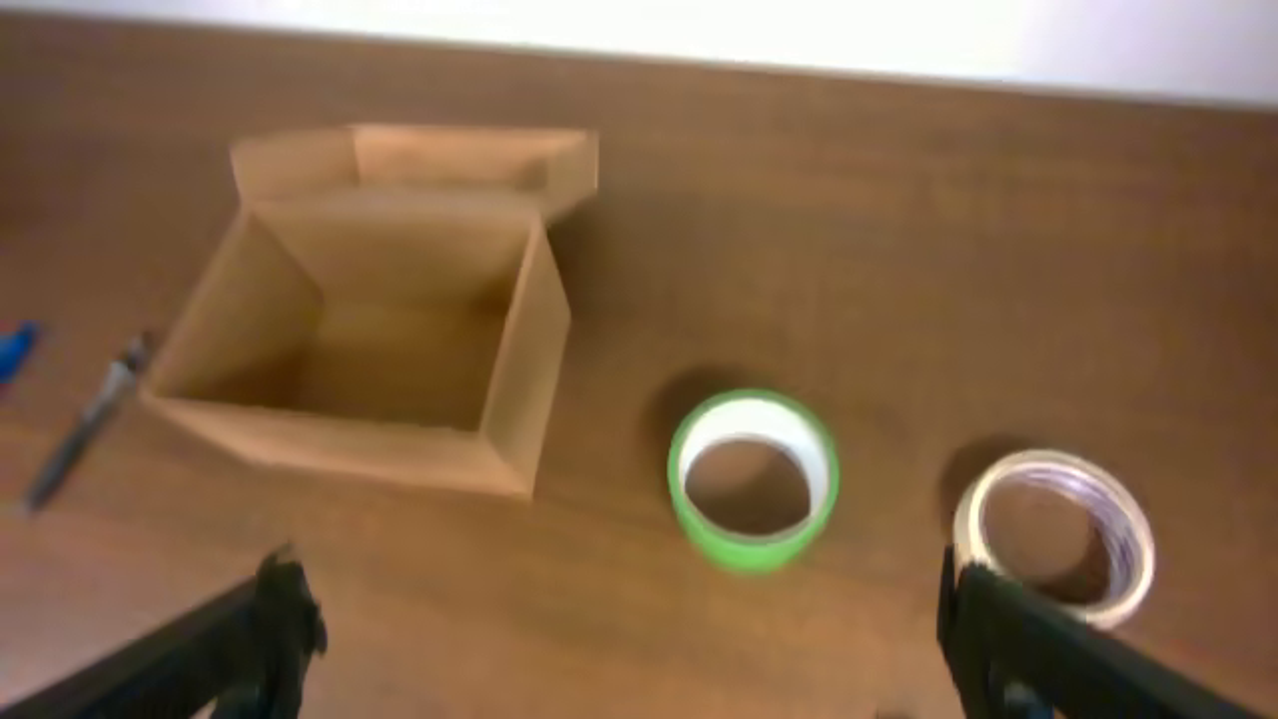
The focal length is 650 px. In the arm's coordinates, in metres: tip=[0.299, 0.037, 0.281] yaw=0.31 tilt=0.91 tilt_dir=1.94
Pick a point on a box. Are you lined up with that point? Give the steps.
Box: pixel (410, 360)
Going straight down, the gripper lands at: (674, 668)
Gap right in the image ≈ -0.183 m
Gap up in the image ≈ 0.194 m
Image right, in the arm's axes = (cos(yaw), sin(yaw)) = (cos(0.31), sin(0.31)) = (0.952, 0.305)
Image up, in the arm's axes = (-sin(yaw), cos(yaw)) = (-0.305, 0.952)
Move = gap right × image right + gap up × image up = -0.183 × (0.952, 0.305) + 0.194 × (-0.305, 0.952) = (-0.233, 0.129) m
New position = tip + move = (0.299, 0.037) + (-0.233, 0.129) = (0.066, 0.166) m
Length of the move = √((-0.233)² + 0.129²) = 0.266 m
Lined up (within 0.02 m)? 0.266 ≥ 0.02, so no
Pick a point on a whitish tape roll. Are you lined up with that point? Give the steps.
Whitish tape roll: pixel (1055, 538)
Going straight down, the gripper lands at: (674, 668)
Gap right in the image ≈ 0.218 m
Gap up in the image ≈ 0.069 m
Image right, in the arm's axes = (cos(yaw), sin(yaw)) = (cos(0.31), sin(0.31)) = (0.952, 0.305)
Image up, in the arm's axes = (-sin(yaw), cos(yaw)) = (-0.305, 0.952)
Move = gap right × image right + gap up × image up = 0.218 × (0.952, 0.305) + 0.069 × (-0.305, 0.952) = (0.186, 0.132) m
New position = tip + move = (0.299, 0.037) + (0.186, 0.132) = (0.485, 0.169) m
Length of the move = √(0.186² + 0.132²) = 0.228 m
Lined up (within 0.02 m)? 0.228 ≥ 0.02, so no
